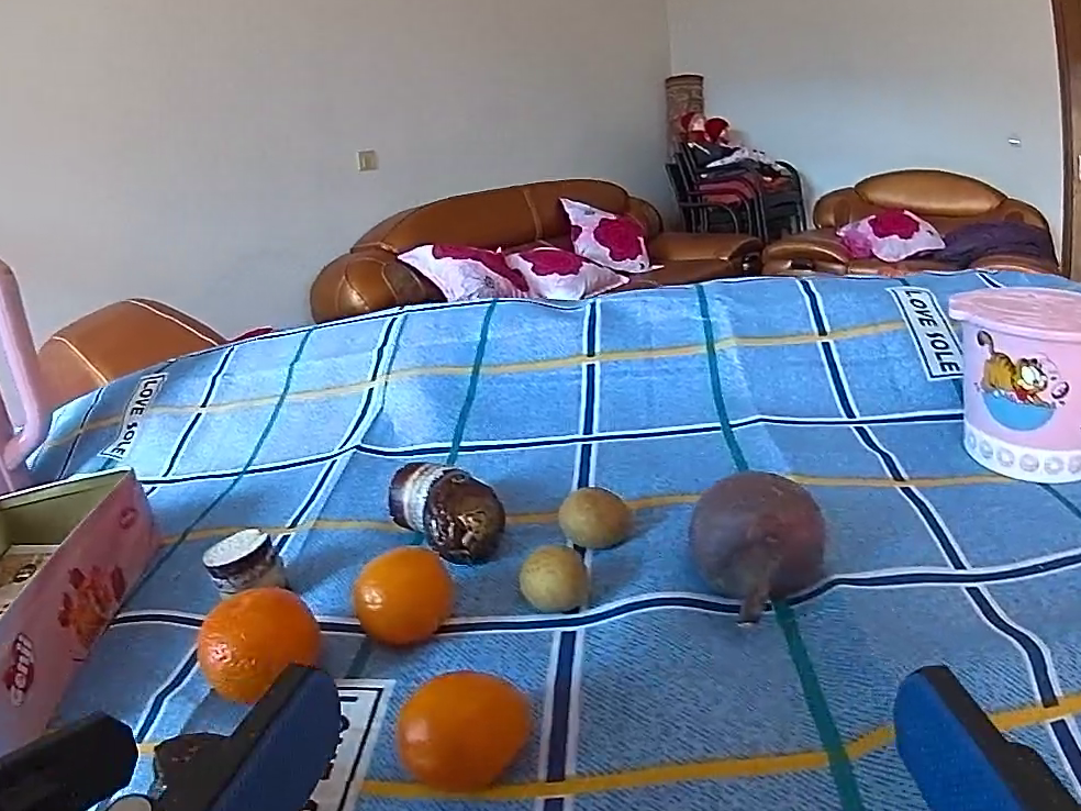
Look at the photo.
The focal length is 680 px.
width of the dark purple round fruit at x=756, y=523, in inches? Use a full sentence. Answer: The span of the dark purple round fruit at x=756, y=523 from edge to edge is 1.8 in.
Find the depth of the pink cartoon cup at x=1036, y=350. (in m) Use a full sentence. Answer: The estimated depth of the pink cartoon cup at x=1036, y=350 from the camera is 0.265 m.
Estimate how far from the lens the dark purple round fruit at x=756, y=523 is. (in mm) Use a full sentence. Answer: The range from the camera to the dark purple round fruit at x=756, y=523 is 222 mm.
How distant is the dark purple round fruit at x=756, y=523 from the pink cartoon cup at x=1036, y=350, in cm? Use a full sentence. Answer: The segment joining the pink cartoon cup at x=1036, y=350 and the dark purple round fruit at x=756, y=523 has a length of 17.1 cm.
